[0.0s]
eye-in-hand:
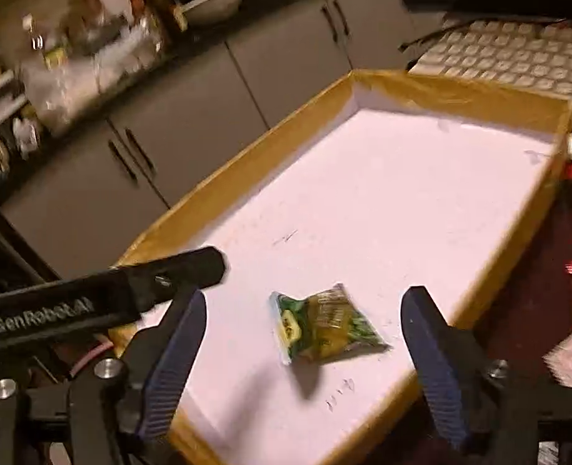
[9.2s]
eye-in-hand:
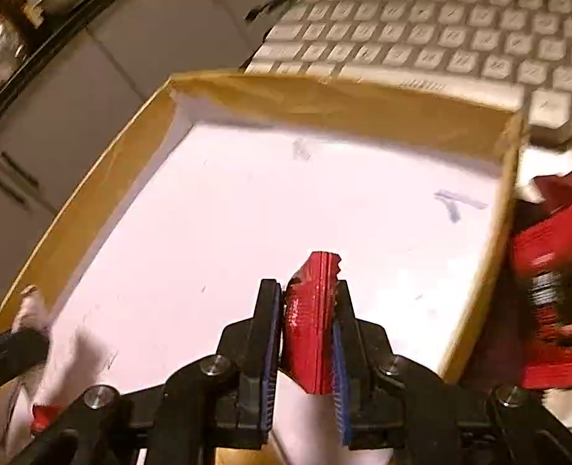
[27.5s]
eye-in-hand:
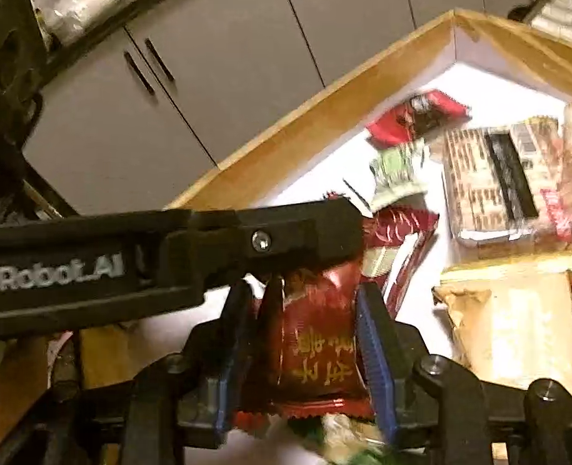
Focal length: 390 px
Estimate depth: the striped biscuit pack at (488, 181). 158 mm.
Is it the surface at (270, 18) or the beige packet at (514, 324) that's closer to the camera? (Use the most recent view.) The beige packet at (514, 324).
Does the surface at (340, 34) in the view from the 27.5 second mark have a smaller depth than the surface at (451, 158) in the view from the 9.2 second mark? Nope.
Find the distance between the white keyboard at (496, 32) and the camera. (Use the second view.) 164 mm.
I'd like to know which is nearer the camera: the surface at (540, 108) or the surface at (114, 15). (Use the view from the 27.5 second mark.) The surface at (540, 108).
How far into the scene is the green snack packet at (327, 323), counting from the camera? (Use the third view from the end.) 192 mm.
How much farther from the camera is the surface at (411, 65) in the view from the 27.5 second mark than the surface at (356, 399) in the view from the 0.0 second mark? 48 mm.
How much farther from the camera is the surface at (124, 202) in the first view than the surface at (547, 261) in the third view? 842 mm.
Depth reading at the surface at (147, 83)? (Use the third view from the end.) 878 mm.
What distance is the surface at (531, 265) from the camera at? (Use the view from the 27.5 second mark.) 127 mm.
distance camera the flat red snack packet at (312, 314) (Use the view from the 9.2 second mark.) 100 mm.
